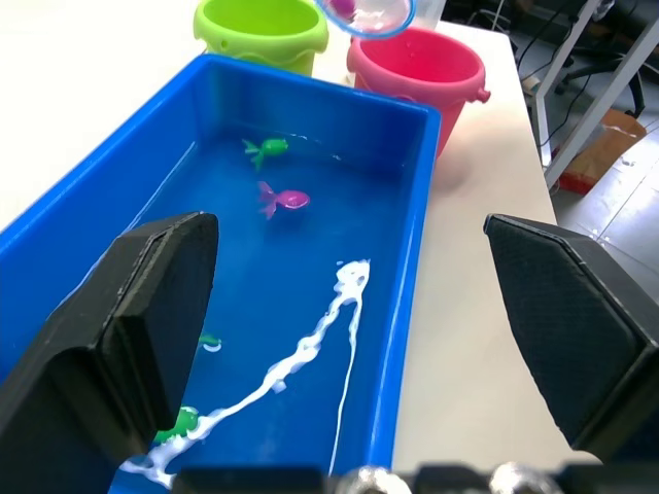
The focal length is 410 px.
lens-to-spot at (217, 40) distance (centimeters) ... 29.7
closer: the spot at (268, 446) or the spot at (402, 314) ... spot at (402, 314)
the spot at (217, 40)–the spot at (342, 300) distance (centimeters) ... 21.6
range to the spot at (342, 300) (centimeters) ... 22.4
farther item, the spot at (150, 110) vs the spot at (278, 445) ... spot at (150, 110)
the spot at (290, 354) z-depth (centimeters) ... 19.7
